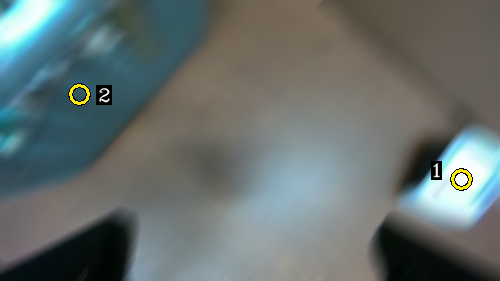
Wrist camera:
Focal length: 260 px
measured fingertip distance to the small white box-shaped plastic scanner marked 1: 0.41 metres.
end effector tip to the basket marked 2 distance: 0.40 metres.
